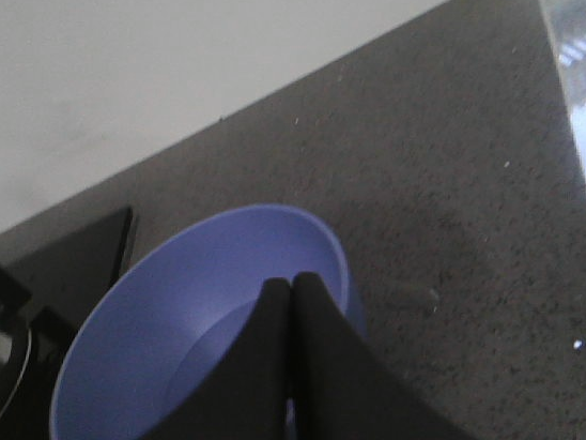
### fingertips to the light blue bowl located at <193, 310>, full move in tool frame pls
Move 5.7 cm left, 11.2 cm down and 16.0 cm forward.

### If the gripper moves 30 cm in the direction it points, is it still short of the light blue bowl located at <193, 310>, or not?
No

